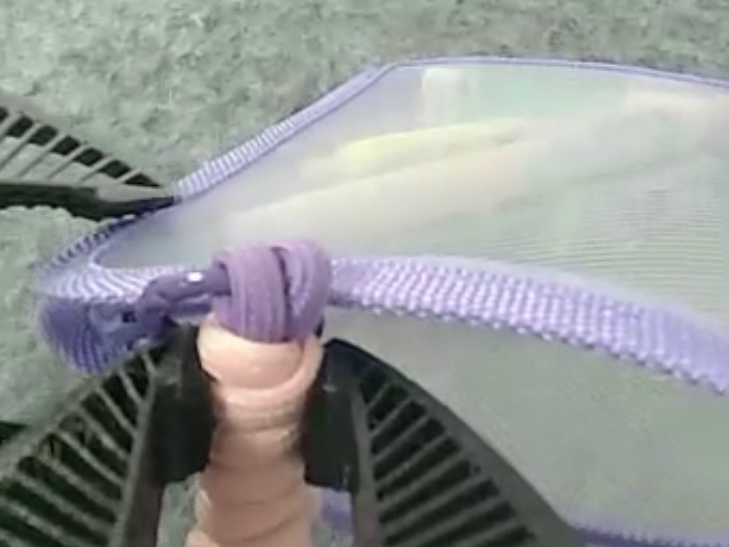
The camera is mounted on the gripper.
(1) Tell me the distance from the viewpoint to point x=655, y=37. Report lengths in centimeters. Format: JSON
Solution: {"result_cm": 33}
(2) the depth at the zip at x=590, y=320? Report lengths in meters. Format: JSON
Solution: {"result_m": 0.13}
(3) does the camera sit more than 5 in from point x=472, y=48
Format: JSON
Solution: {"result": true}
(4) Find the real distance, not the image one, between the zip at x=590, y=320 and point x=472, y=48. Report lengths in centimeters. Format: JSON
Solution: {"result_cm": 22}
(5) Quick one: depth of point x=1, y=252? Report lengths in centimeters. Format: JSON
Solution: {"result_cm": 31}
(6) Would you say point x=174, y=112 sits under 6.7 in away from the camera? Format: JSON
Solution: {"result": false}
